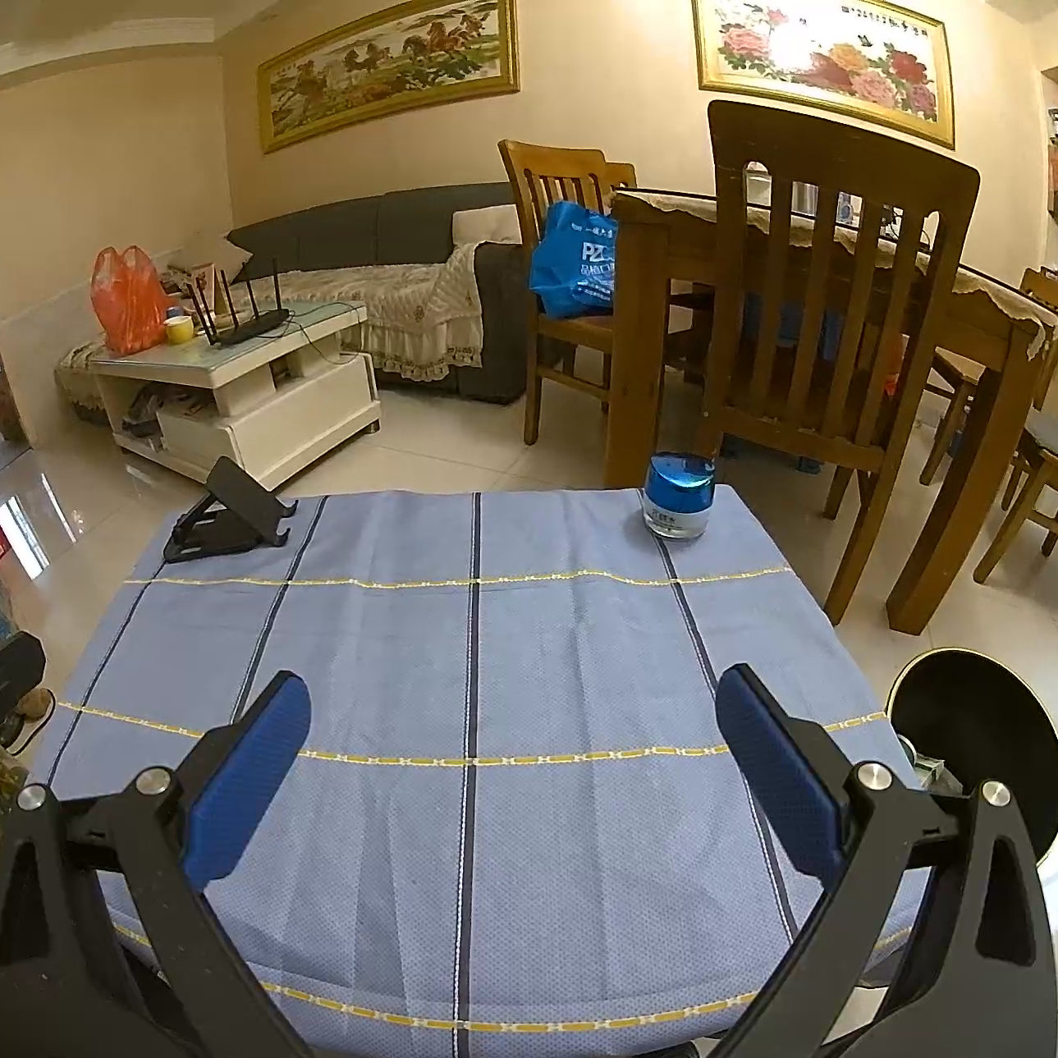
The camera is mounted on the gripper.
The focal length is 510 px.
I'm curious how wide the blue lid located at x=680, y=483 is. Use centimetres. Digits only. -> 5.9
